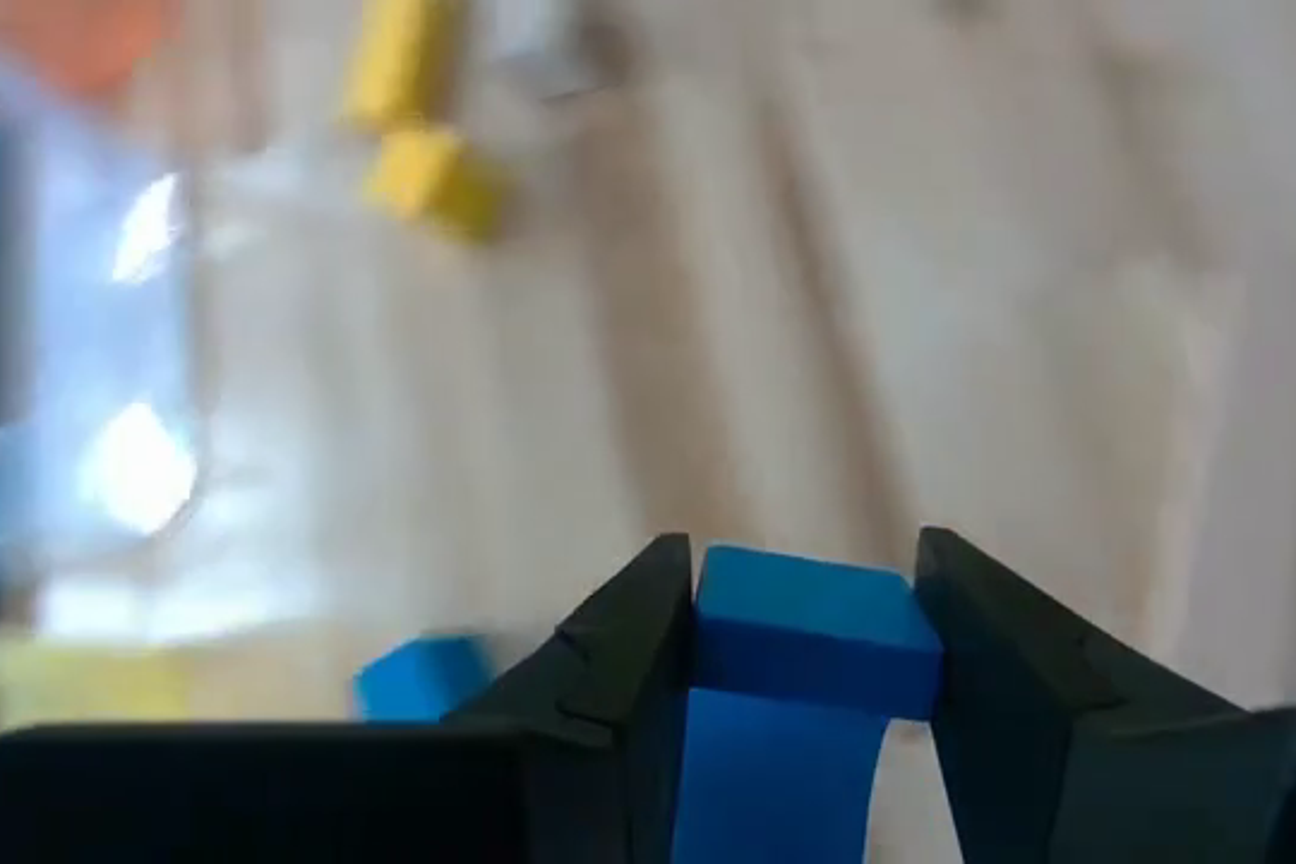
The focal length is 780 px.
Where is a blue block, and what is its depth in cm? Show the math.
Pixel: (814, 634)
Endpoints: (699, 613), (941, 652)
Size in the image = √((941 - 699)² + (652 - 613)²) = 245 px
Real size ≈ 2.7 cm
Distance from the camera = focal length × real size / size in the image = 780 × 2.7 / 245 = 8.6 cm
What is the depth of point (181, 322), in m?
0.35
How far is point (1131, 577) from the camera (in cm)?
20.7
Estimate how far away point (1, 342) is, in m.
0.38
